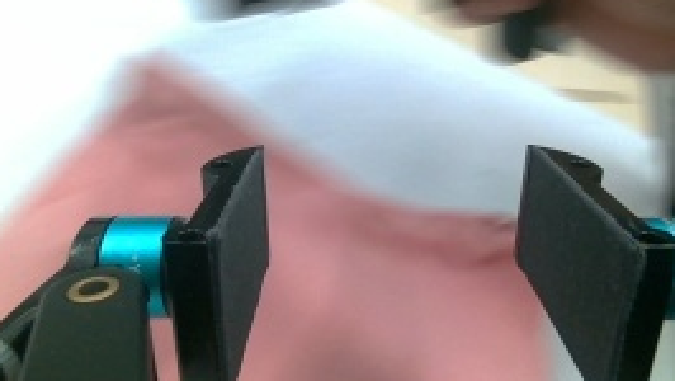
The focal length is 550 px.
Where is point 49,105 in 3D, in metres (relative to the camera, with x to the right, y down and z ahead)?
(-0.122, -0.036, 0.233)

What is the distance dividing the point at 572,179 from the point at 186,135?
0.605 feet

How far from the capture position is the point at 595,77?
37.3 cm

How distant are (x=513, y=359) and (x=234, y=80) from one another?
181mm

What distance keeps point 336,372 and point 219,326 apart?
0.386 feet

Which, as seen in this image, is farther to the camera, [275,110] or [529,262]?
[275,110]

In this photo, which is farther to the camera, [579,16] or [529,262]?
[579,16]

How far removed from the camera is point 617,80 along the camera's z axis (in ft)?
1.247

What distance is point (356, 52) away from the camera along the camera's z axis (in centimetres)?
31.9

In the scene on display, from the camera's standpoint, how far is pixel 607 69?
1.266ft

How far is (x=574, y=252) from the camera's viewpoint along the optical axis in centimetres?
9.0

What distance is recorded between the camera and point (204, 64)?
0.910 feet

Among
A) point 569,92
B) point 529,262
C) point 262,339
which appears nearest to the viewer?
point 529,262

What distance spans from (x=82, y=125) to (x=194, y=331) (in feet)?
0.598

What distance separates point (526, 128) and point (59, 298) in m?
0.287

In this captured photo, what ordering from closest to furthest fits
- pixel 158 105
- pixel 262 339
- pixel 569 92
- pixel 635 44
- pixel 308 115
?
pixel 262 339 < pixel 635 44 < pixel 158 105 < pixel 308 115 < pixel 569 92

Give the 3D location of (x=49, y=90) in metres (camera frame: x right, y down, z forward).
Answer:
(-0.125, -0.043, 0.239)

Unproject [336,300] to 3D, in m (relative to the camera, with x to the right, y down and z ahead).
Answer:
(0.000, 0.041, 0.204)

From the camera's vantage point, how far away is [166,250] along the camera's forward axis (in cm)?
7.5

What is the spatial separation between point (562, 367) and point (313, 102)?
0.542 ft

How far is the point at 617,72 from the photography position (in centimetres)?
38.6

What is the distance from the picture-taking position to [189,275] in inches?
3.00

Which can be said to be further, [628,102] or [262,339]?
[628,102]
